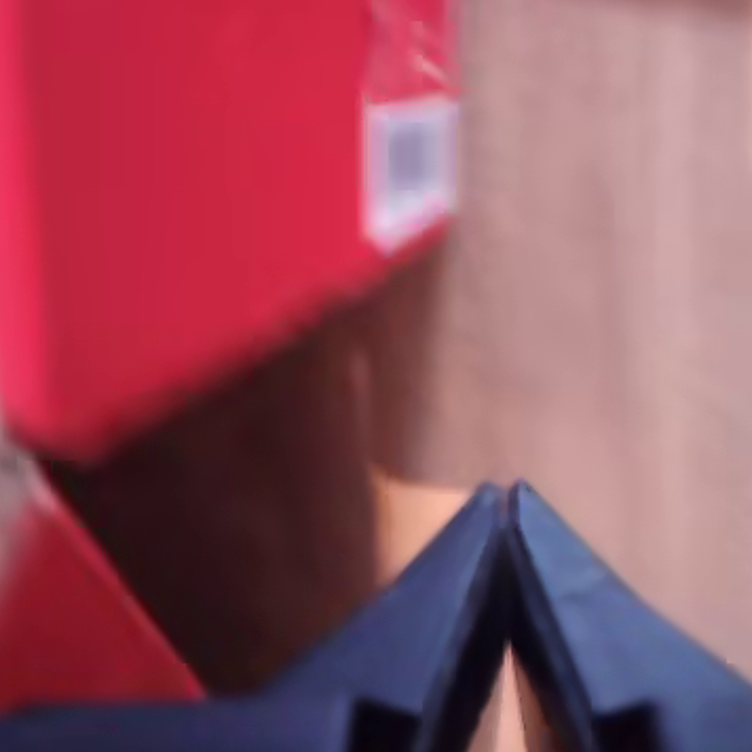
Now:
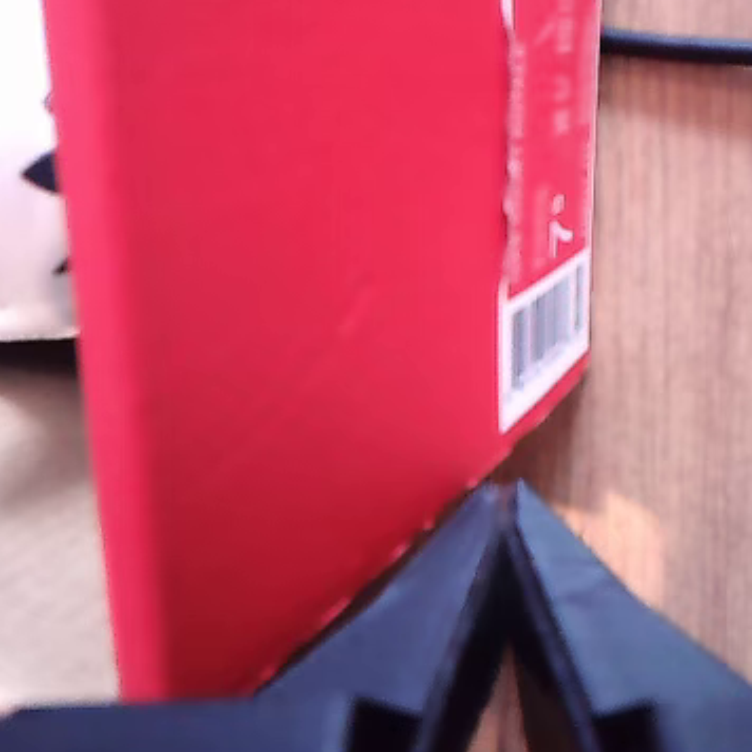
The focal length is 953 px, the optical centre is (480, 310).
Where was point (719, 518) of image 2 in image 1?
[486, 361]
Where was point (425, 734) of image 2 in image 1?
on the gripper
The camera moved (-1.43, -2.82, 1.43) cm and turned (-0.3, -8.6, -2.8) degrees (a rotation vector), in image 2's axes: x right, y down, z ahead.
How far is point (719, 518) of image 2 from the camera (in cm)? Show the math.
Match in image 1: (486, 361)
Lens distortion: small
Without the rotation = (486, 361) rotated by (0.3, 8.6, 2.8) degrees = (628, 360)
Disparity in y = 360 - 518 = -158 px
Pixels from centre = 360 - 310 = 50 px
Depth = (focal length · move down - pixels from centre · move ahead) / disparity = (953 · (-2.82) - 50 · 1.43) / (-158) = (-2687.46 - 71.5) / (-158) = -2758.96 / (-158) = 17.5 cm
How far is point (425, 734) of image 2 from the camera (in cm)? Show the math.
Match in image 1: it moves with the camera, so can't triangulate
Estimated depth ≈ 7.6 cm
